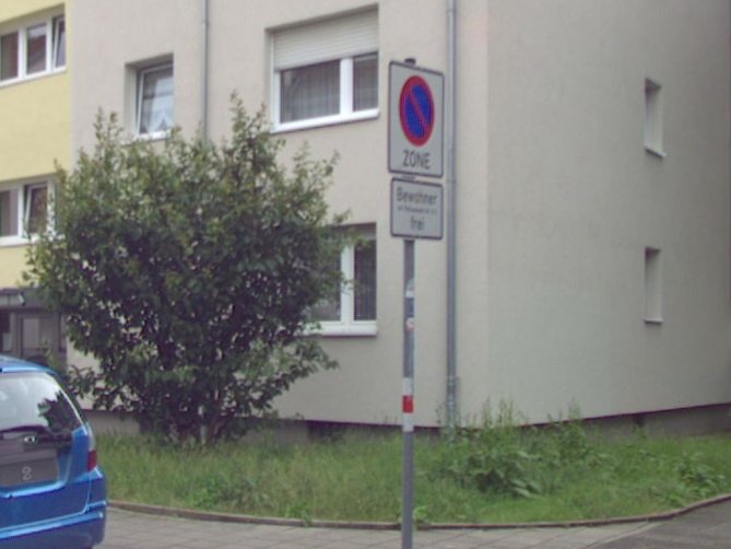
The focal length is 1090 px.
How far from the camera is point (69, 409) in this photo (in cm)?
669

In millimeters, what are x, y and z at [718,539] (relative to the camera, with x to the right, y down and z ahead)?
(2668, 2019, 9235)

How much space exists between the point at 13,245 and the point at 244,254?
8.38 meters

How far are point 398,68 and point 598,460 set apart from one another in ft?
21.4

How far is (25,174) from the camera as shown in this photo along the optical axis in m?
17.8

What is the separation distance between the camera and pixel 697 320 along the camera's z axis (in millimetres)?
21379

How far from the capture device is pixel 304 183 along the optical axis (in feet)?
41.3

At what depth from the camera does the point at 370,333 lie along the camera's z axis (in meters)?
14.7

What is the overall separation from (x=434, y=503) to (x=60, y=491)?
418 centimetres

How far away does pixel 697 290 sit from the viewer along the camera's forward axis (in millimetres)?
21441

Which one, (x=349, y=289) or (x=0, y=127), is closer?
(x=349, y=289)

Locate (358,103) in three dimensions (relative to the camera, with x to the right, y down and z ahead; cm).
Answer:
(-14, -226, 1539)

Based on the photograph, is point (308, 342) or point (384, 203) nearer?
point (308, 342)

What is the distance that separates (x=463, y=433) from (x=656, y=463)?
6.70 ft

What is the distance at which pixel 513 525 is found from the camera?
9311mm

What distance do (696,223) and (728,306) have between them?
2.59m

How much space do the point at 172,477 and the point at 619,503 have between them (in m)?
4.01

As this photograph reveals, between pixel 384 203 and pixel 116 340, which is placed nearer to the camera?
pixel 116 340

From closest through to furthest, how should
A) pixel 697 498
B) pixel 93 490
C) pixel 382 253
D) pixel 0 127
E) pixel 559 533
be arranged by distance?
pixel 93 490, pixel 559 533, pixel 697 498, pixel 382 253, pixel 0 127

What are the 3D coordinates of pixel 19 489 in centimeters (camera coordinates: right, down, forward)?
(-199, 121, 603)

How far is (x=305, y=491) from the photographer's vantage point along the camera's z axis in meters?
9.82

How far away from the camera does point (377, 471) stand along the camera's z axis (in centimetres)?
1016

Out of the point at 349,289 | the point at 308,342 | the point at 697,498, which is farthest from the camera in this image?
the point at 349,289
